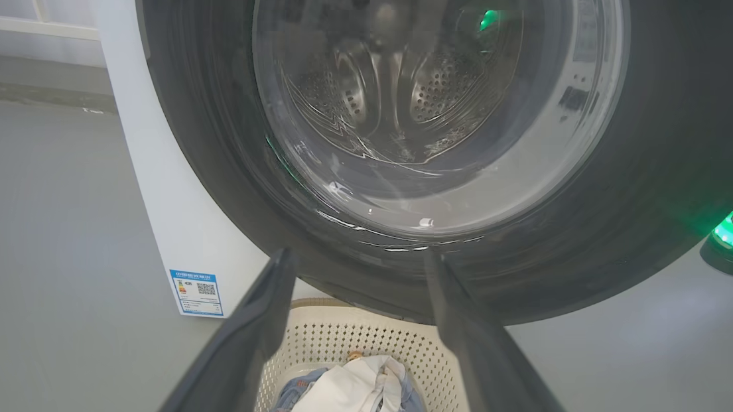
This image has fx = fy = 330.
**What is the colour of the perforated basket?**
Cream or beige.

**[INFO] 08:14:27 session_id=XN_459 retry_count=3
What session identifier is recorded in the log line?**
XN_459

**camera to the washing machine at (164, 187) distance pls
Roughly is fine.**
16 in

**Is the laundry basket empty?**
No, it is not.

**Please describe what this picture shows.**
The picture shows a gripper's two dark fingers in front of a front-loading washing machine, with a perforated basket holding fabric items below it.

